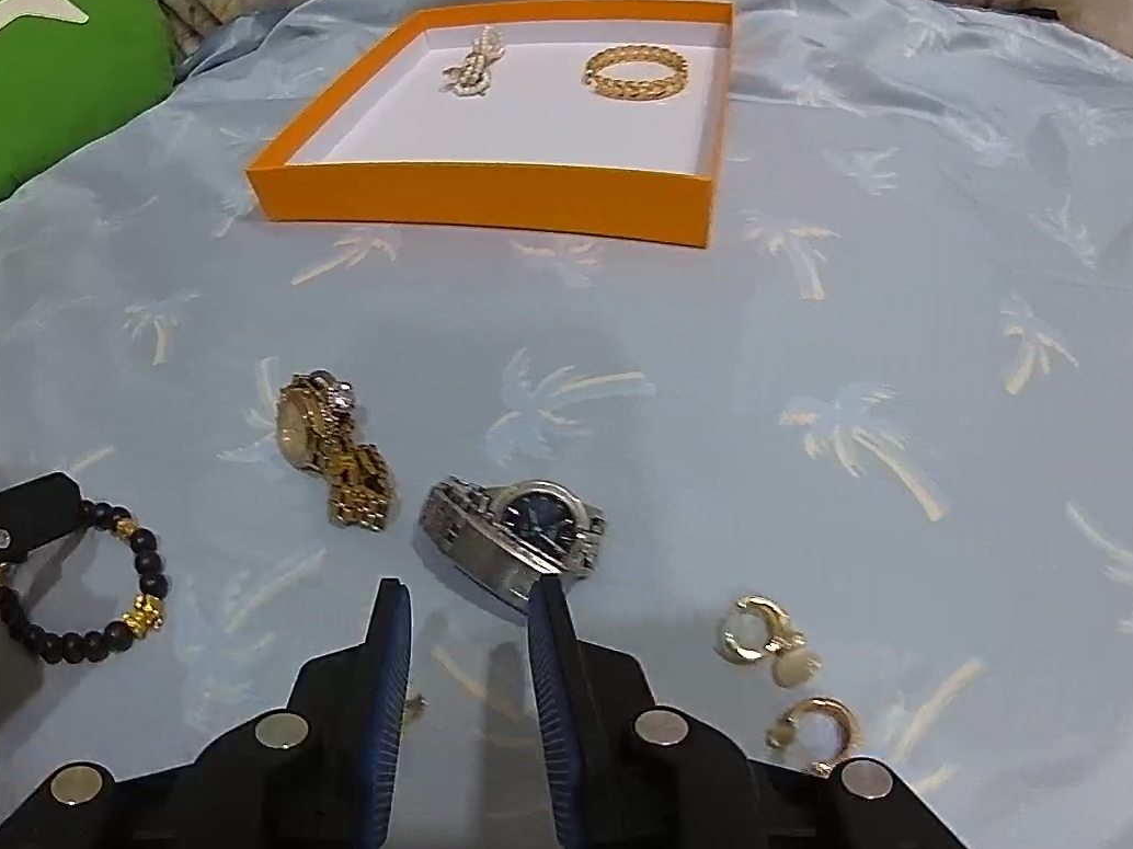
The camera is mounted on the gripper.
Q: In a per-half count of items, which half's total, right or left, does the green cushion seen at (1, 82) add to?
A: left
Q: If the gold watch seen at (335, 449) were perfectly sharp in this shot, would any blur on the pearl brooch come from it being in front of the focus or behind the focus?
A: behind the focus
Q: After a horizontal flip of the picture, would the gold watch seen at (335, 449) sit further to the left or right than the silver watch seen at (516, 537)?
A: right
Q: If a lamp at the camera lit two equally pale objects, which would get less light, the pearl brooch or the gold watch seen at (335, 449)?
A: the pearl brooch
